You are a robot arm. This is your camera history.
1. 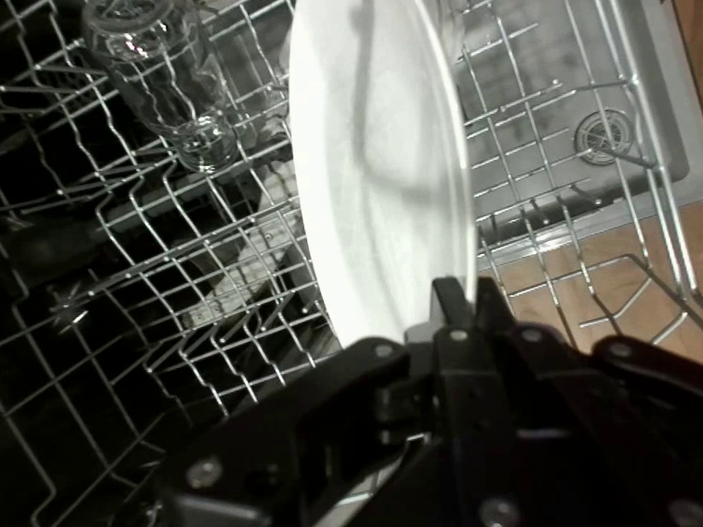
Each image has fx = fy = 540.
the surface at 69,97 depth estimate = 53.2 centimeters
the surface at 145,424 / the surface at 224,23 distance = 42.5 centimeters
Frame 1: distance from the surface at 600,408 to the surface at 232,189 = 47.8 centimeters
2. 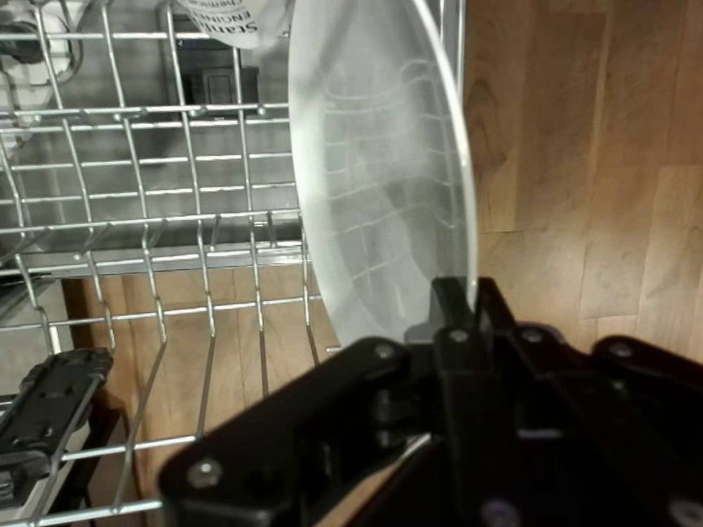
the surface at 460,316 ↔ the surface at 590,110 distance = 107.0 centimeters
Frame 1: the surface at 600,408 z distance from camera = 9.2 centimeters
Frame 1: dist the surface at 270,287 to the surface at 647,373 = 49.3 centimeters
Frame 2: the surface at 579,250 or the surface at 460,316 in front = the surface at 460,316
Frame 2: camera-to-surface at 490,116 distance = 103.4 centimeters
